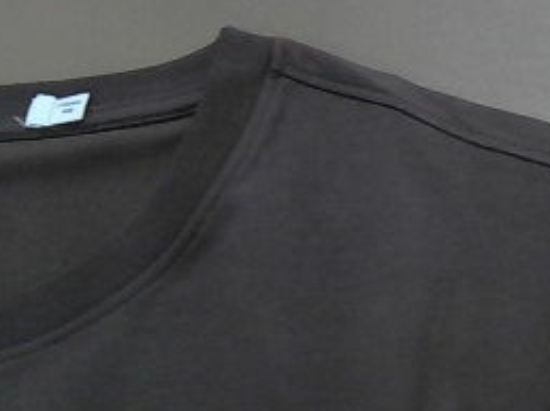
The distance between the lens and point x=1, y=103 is 0.333 m.
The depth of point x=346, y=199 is 0.286 m.
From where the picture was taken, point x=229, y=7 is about 0.335 m away.
